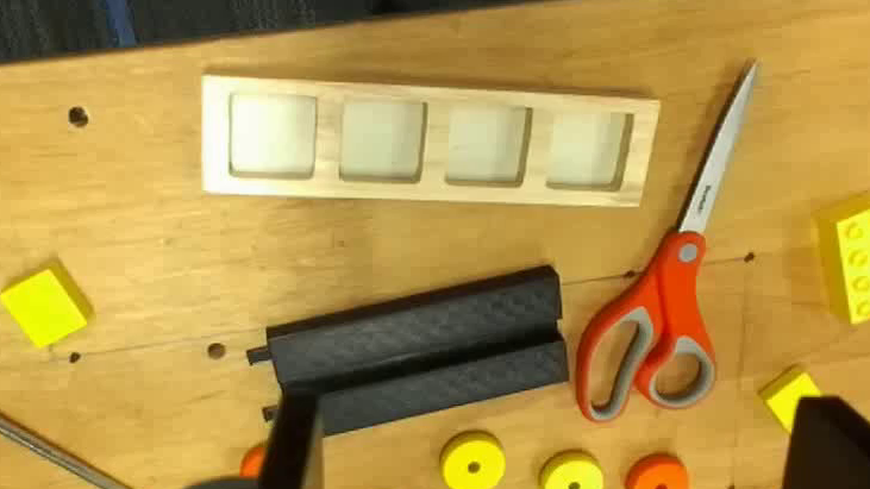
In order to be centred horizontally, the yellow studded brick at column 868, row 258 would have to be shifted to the left.
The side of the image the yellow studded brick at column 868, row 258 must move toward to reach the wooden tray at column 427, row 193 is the left.
